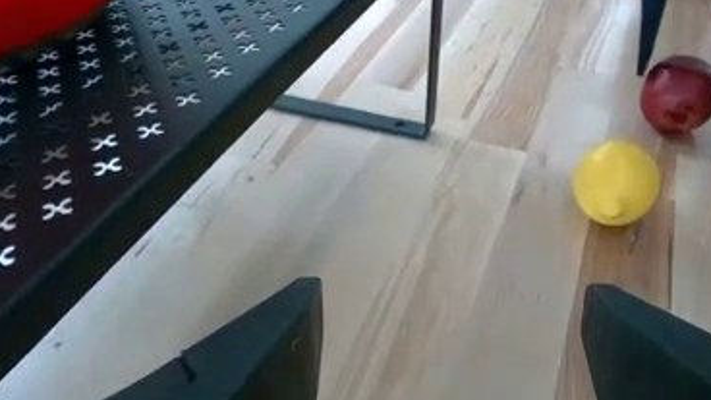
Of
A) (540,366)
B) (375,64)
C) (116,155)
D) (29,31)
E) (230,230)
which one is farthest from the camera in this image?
(375,64)

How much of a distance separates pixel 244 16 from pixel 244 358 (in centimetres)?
16.1

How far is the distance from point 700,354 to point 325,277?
0.783 feet

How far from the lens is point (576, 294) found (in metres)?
0.288

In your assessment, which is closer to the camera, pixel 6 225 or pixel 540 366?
pixel 6 225

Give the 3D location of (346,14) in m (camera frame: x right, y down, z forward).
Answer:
(-0.003, -0.067, 0.228)

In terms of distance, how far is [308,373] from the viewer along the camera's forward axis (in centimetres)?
9.4

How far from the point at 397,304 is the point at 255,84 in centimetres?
14.3

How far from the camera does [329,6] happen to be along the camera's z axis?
0.718ft

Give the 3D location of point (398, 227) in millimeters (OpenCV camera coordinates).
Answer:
(23, 14, 330)

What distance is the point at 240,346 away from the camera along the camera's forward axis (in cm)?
7.9

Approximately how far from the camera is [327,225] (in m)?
0.334

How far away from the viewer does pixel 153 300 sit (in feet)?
0.979

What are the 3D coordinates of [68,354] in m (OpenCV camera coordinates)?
(-0.123, 0.067, 0.277)

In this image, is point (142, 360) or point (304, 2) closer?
point (304, 2)

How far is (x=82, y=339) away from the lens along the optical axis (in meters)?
0.283

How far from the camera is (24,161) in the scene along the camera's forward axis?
0.155 metres

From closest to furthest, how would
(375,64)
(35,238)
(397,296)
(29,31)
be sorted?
(35,238)
(29,31)
(397,296)
(375,64)

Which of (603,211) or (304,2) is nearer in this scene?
(304,2)

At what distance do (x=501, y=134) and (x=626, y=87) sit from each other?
4.51 inches

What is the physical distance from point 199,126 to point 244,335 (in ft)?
0.299

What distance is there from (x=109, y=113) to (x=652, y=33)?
32.7 centimetres

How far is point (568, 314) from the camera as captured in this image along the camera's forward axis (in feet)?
0.919
